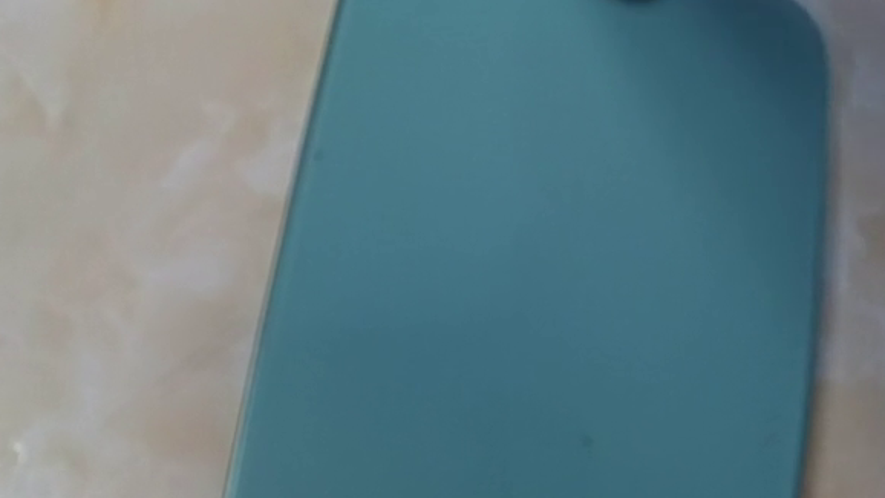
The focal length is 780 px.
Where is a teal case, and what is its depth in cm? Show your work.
Position in the image: (512, 486)
Opposite edges: (266, 312), (811, 389)
Span in pixels = √((811 − 266)² + (389 − 312)²) = 550 px
True span ≈ 7.3 cm
Distance = focal length × true span / span in pixels = 780 × 7.3 / 550 = 10.4 cm
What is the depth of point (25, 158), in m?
0.11
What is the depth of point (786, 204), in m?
0.10
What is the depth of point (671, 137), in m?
0.10
